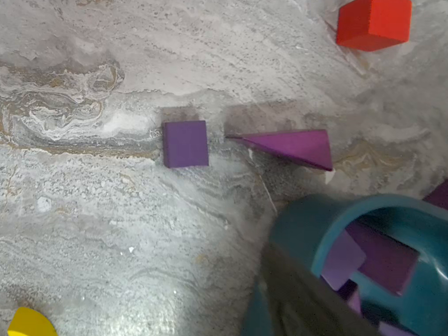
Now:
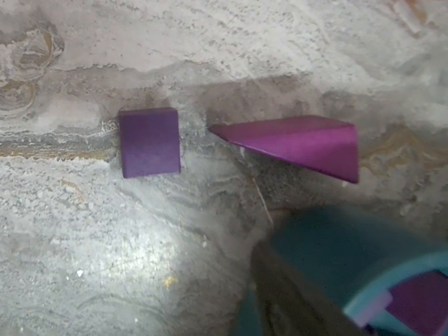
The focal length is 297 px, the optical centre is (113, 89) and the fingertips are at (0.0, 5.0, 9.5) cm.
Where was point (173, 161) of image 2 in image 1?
[203, 157]
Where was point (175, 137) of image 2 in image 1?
[204, 141]
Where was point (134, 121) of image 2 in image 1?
[174, 128]
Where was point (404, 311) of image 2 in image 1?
[373, 270]
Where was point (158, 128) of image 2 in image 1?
[191, 134]
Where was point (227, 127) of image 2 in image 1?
[238, 136]
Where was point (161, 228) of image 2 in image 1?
[193, 213]
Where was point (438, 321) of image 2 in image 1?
[401, 278]
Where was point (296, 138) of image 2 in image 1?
[288, 137]
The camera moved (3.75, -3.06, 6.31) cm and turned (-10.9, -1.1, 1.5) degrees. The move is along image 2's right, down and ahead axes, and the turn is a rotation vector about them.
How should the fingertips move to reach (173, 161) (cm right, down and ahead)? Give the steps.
Match in image 1: (203, 157)
Lens distortion: small
Without the rotation = (203, 157) rotated by (10.9, 1.1, -1.5) degrees = (208, 97)
Disparity in y = 97 - 161 = -64 px
Pixels from centre = 97 - 89 = 8 px
Depth = (focal length × move down - pixels from centre × move ahead) / disparity = (297 × (-3.06) - 8 × 6.31) / (-64) = (-908.82 - 50.48) / (-64) = -959.3 / (-64) = 15.0 cm
Right of the camera ≈ 3.0 cm
Down from the camera ≈ 3.4 cm
Offset = (right, down, depth) - fingertips = (3.0, 3.4, 15.0) - (0.0, 5.0, 9.5) = (3.0, -1.6, 5.5) cm
Between the fingers? no
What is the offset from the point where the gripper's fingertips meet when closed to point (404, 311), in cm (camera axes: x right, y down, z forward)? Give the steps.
Match in image 1: (373, 270)
Lens distortion: small
Without the rotation = (373, 270) rotated by (10.9, 1.1, -1.5) degrees = (363, 196)
Disparity in y = 196 - 311 = -115 px
Pixels from centre = 196 - 89 = 107 px
Depth = (focal length × move down - pixels from centre × move ahead) / disparity = (297 × (-3.06) - 107 × 6.31) / (-115) = (-908.82 - 675.17) / (-115) = -1583.99 / (-115) = 13.8 cm
Right of the camera ≈ 13.6 cm
Down from the camera ≈ 9.7 cm
Offset = (right, down, depth) - fingertips = (13.6, 9.7, 13.8) - (0.0, 5.0, 9.5) = (13.6, 4.7, 4.3) cm
Between the fingers? no
